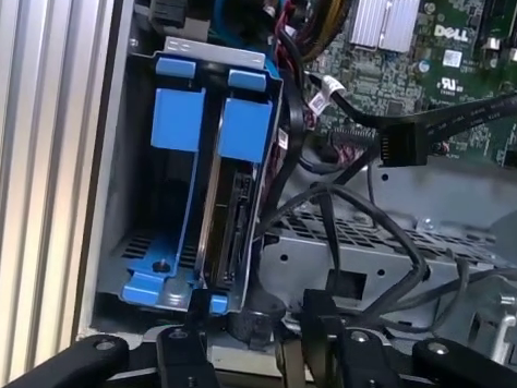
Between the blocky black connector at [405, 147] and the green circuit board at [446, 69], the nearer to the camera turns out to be the blocky black connector.
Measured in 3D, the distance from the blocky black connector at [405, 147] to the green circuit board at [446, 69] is 23 cm.
